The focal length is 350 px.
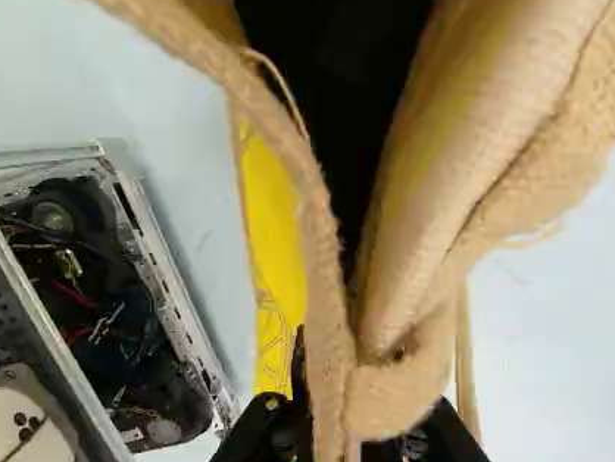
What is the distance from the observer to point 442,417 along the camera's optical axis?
0.11 meters

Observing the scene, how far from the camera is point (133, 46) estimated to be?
576 mm

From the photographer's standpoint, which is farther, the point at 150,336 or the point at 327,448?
the point at 150,336

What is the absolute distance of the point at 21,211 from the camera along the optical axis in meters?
0.52

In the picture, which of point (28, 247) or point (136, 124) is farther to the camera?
point (136, 124)

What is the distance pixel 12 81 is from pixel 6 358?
1.534 feet

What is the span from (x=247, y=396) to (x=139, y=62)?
63.1 cm

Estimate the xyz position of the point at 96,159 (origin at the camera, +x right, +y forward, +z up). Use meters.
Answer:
(-0.292, 0.532, 0.098)

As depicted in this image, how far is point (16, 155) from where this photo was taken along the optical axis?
0.39 metres

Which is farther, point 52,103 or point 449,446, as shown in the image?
point 52,103

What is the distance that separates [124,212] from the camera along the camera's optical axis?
1.861 ft

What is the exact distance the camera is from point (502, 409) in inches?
26.77

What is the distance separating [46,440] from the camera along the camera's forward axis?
31.0 centimetres

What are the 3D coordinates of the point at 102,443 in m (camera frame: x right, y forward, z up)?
(-0.215, 0.376, -0.223)

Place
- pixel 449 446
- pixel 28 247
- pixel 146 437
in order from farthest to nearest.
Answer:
pixel 146 437, pixel 28 247, pixel 449 446

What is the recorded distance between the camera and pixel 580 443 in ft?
2.24

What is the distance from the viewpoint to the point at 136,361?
0.59 metres

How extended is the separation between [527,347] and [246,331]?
0.56 m

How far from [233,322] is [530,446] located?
70.3 cm

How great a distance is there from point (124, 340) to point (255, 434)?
54.8 centimetres

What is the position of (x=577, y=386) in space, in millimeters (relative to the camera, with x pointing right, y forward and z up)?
(562, 652, -323)

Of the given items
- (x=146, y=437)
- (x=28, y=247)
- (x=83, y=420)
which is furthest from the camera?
(x=146, y=437)

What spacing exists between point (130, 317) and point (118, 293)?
45mm
